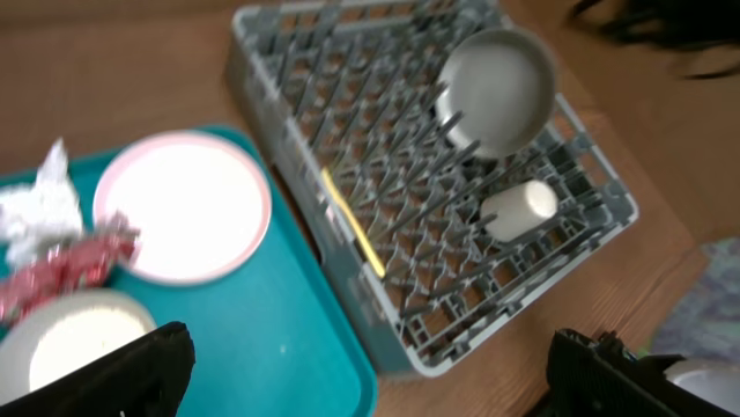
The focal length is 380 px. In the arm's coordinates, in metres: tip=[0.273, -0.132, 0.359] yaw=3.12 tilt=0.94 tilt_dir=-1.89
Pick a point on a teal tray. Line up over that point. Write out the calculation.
Teal tray: pixel (281, 359)
Where the gripper would land: (243, 369)
Gap right in the picture ≈ 0.040 m
Gap up in the picture ≈ 0.012 m
Picture right, in the arm's axes = (cos(yaw), sin(yaw)) = (cos(3.12), sin(3.12)) = (-1.000, 0.022)
Picture up, in the arm's axes = (-sin(yaw), cos(yaw)) = (-0.022, -1.000)
Move = gap right × picture right + gap up × picture up = 0.040 × (-1.000, 0.022) + 0.012 × (-0.022, -1.000) = (-0.040, -0.011) m
Target = tip + move = (0.273, -0.132) + (-0.040, -0.011) = (0.233, -0.143) m
Length of the move = √((-0.040)² + (-0.011)²) = 0.041 m
Lined up before moving (within 0.02 m)? 0.041 ≥ 0.02, so no
